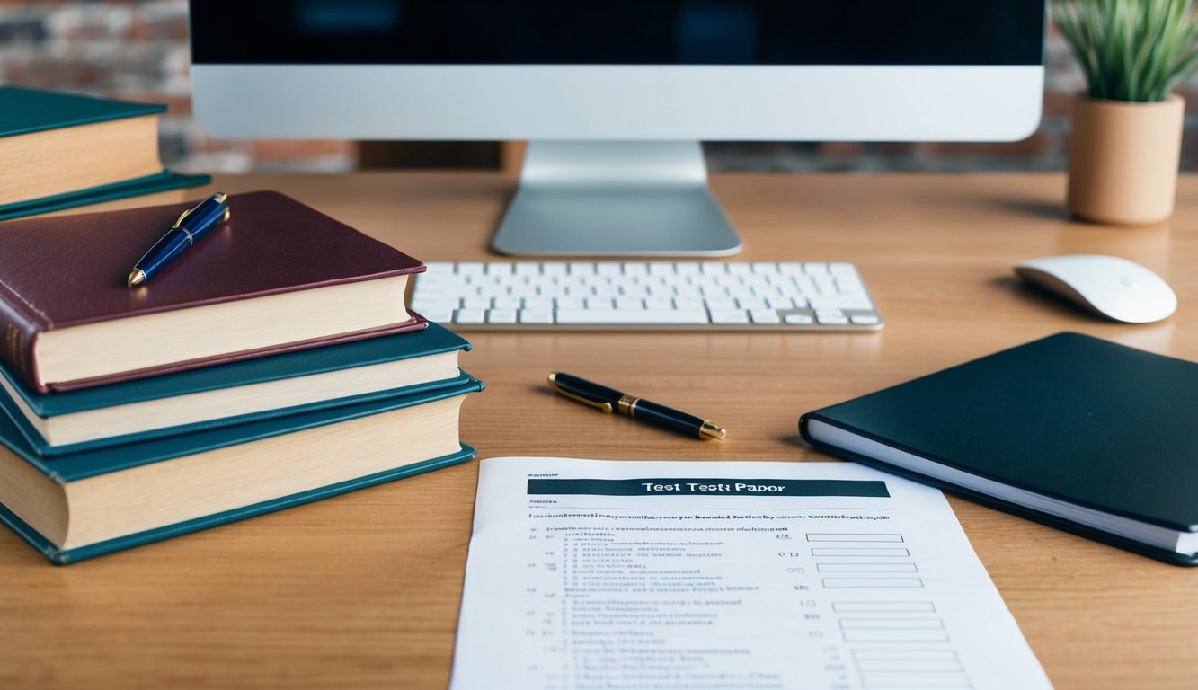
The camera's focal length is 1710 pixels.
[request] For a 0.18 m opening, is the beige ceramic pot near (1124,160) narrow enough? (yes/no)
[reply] Yes.
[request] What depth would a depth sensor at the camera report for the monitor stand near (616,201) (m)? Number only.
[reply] 1.206
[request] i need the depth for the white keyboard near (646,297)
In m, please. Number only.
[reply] 1.019
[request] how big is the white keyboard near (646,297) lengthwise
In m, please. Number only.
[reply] 0.273
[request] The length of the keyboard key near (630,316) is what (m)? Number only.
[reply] 0.086
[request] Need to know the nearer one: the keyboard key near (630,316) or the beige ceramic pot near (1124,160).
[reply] keyboard key
